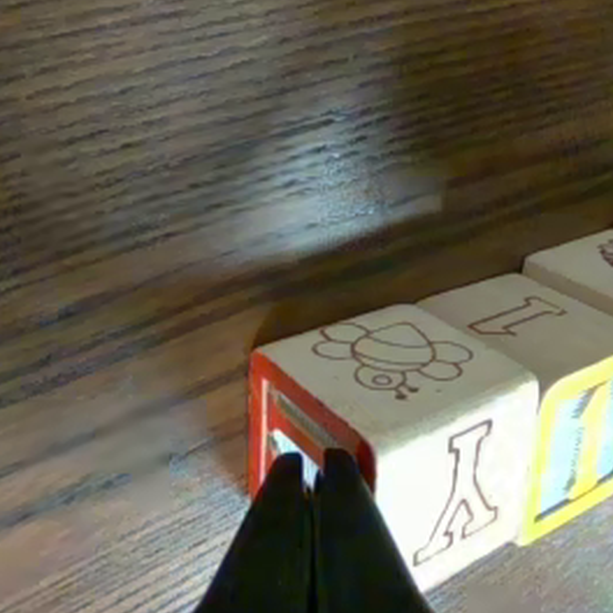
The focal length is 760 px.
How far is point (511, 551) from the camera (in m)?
0.179
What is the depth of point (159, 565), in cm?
11.7
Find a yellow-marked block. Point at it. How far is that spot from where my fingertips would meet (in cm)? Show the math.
Where the fingertips would meet: at (312, 491), depth: about 9.5 cm
Yellow-marked block: at (588, 354), depth: about 11.7 cm
Forward = object depth - fingertip depth = 11.7 - 9.5 = 2.2 cm
Right of the fingertips: about 4.3 cm
Down from the fingertips: about -1.4 cm
Straight-line distance = sqrt(forward^2 + right^2 + down^2) = sqrt(2.2^2 + 4.3^2 + (-1.4)^2) = 5.0 cm
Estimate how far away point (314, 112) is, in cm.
10.8
